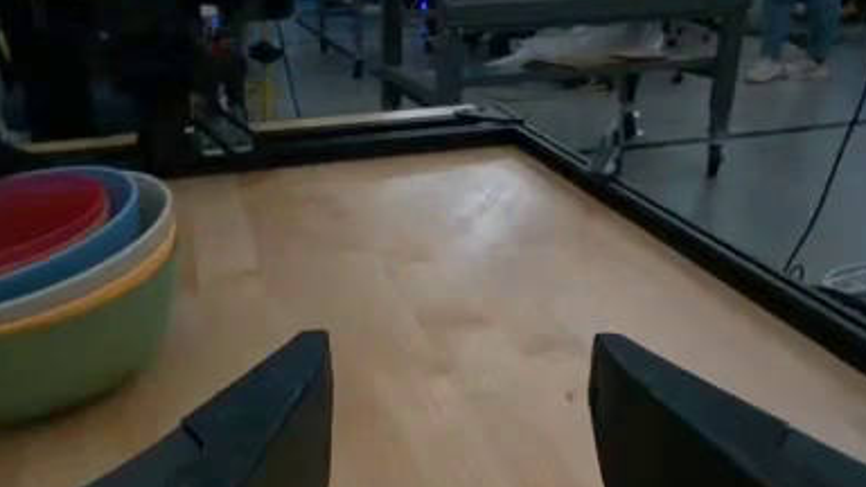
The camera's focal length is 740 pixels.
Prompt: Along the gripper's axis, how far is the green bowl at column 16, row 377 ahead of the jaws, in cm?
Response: 20.5 centimetres.

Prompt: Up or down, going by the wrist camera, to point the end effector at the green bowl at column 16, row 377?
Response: Go down.

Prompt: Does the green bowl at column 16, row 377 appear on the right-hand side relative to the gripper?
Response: No

